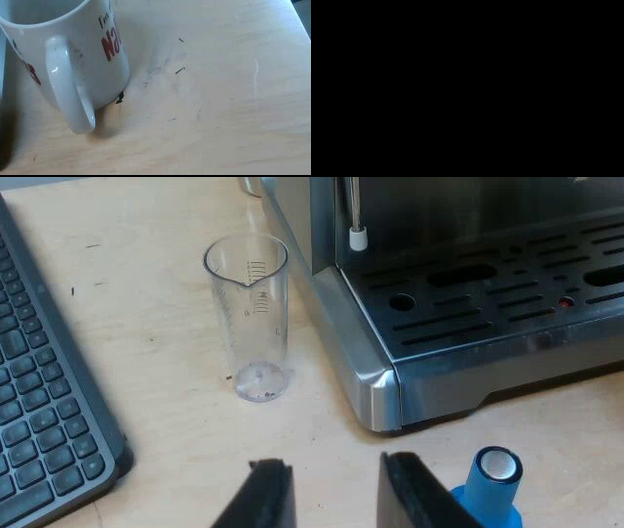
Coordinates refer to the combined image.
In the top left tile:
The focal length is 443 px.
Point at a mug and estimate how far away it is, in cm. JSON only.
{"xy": [55, 36], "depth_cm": 30.1}
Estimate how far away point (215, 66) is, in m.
0.370
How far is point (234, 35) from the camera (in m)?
0.385
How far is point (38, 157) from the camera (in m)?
0.356
